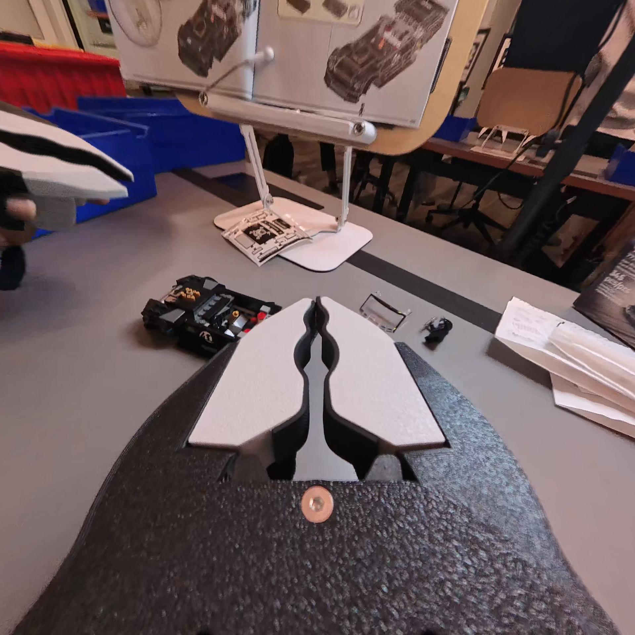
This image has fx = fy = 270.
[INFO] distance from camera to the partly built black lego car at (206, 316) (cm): 23.8
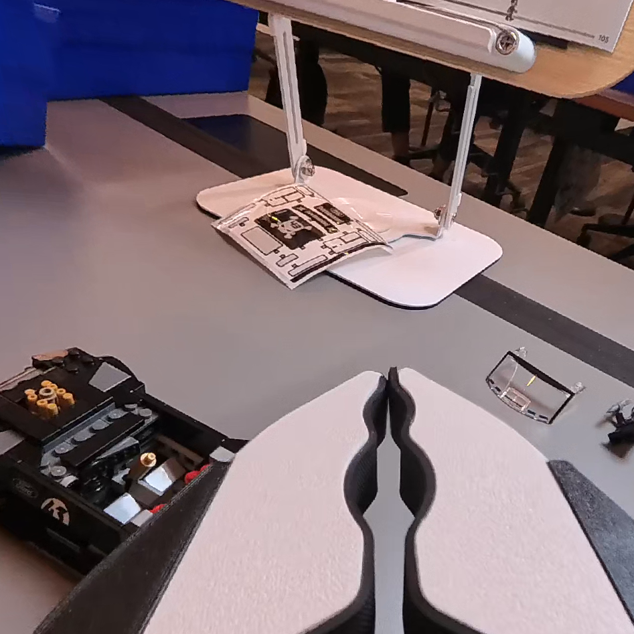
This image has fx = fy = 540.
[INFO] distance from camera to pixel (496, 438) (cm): 9.5
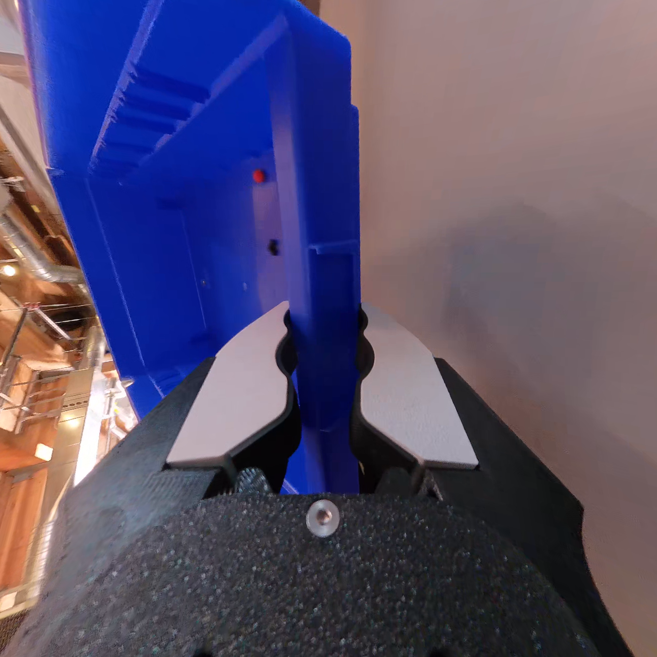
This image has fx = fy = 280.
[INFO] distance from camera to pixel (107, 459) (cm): 6.2
